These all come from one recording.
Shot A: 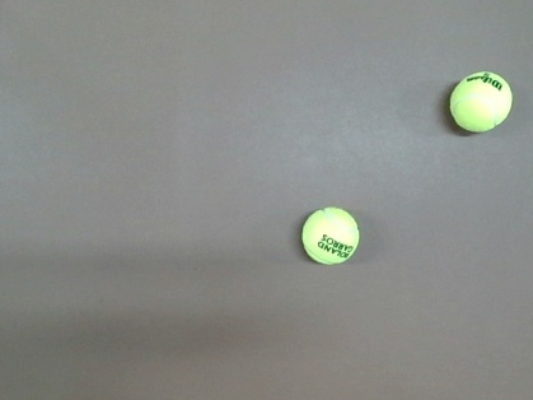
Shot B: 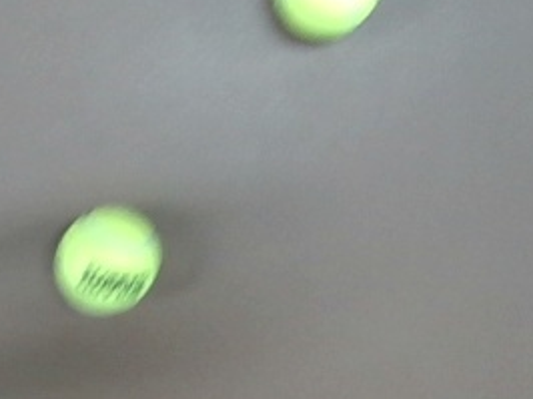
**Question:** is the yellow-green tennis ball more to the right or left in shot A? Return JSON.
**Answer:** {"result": "right"}

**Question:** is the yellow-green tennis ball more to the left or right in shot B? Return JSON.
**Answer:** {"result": "left"}

